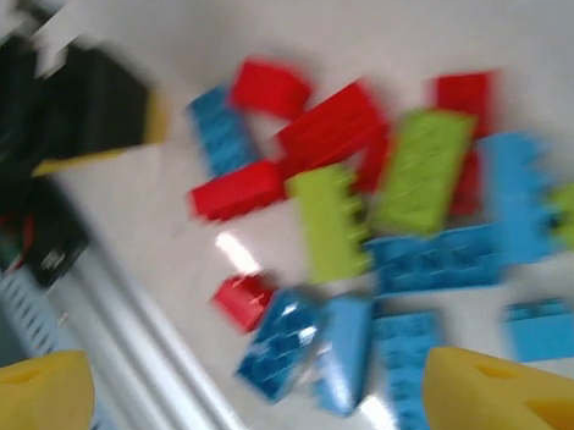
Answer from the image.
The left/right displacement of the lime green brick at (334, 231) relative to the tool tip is 5 centimetres right.
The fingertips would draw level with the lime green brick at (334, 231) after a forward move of 17 centimetres.
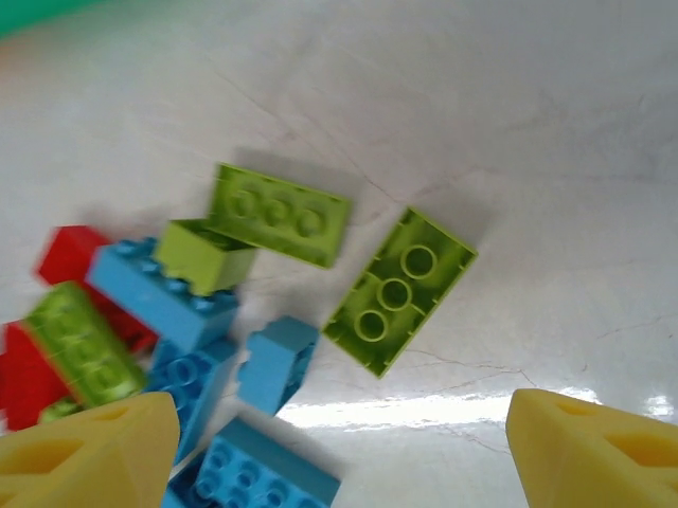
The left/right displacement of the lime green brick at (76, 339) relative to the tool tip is 13 centimetres left.
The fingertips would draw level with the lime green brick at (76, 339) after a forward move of 9 centimetres.
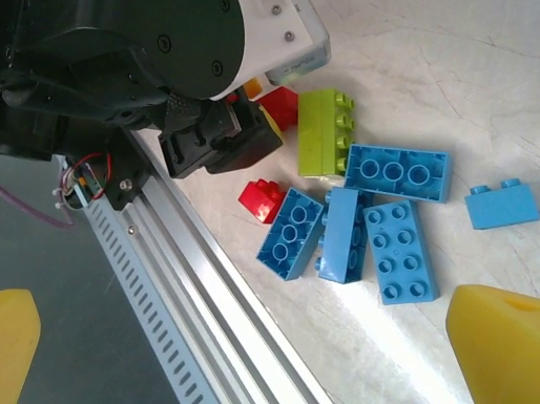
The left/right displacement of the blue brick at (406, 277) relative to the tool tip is 11 centimetres right.
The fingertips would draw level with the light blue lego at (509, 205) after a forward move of 12 centimetres.
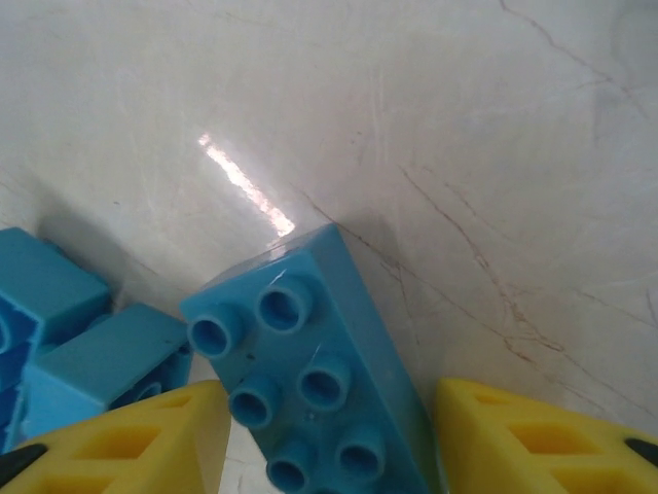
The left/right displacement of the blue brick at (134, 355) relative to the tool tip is 4 centimetres left.
